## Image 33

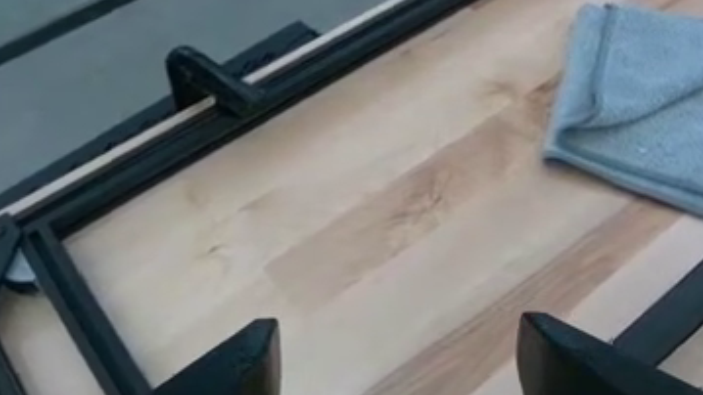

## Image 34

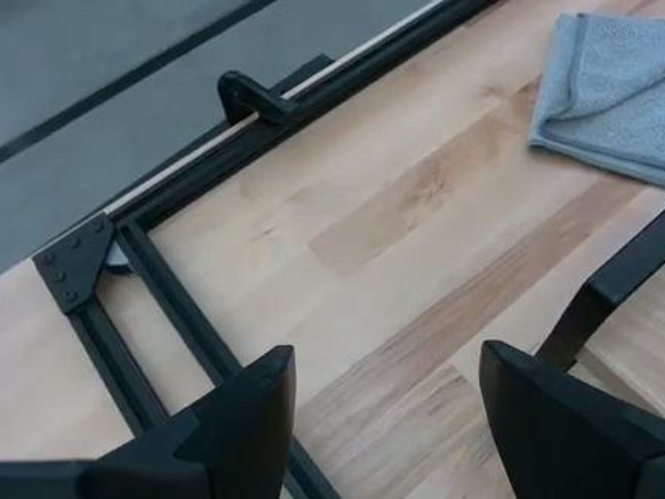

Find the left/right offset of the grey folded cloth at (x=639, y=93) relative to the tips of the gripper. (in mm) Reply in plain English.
Centering the tool tip on the grey folded cloth at (x=639, y=93) calls for a sideways translation of 228 mm right.
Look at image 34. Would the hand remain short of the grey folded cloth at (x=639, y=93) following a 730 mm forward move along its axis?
no
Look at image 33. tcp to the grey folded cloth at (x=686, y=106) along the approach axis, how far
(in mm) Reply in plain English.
Along the gripper's pointing direction, the grey folded cloth at (x=686, y=106) lies ahead of the fingertips by 328 mm.
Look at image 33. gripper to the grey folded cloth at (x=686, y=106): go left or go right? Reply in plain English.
To bring the tool in line with the grey folded cloth at (x=686, y=106), nudge it right.
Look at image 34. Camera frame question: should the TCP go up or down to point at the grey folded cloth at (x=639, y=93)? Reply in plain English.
To face the grey folded cloth at (x=639, y=93) head-on, the arm should shift in its camera frame up.
